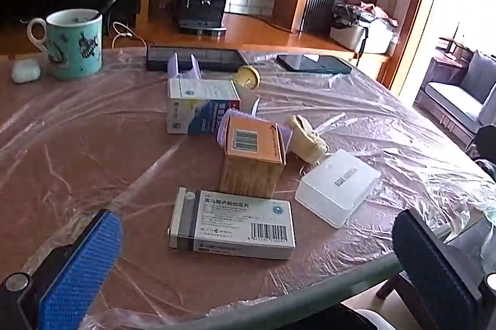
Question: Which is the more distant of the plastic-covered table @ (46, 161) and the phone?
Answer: It would be the phone.

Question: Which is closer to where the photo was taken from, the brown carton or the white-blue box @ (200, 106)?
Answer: The brown carton is nearer the lens.

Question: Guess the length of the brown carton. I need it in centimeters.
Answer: Maybe 6.8 centimeters.

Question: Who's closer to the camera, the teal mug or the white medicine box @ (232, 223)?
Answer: Should be the white medicine box.

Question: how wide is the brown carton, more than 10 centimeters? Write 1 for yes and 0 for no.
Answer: 0

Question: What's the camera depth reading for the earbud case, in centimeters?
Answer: 36.9 centimeters from the camera.

